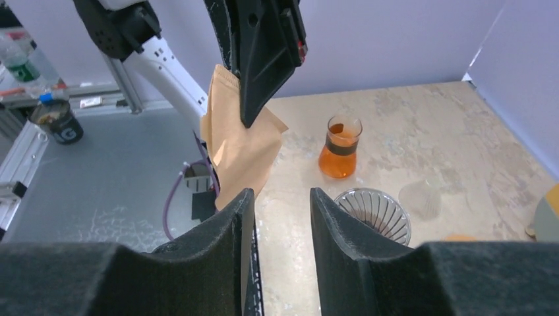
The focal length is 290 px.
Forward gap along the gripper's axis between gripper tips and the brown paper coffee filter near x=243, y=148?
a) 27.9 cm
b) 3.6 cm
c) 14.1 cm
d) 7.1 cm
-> d
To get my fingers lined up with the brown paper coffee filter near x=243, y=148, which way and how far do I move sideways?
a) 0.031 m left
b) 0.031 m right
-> a
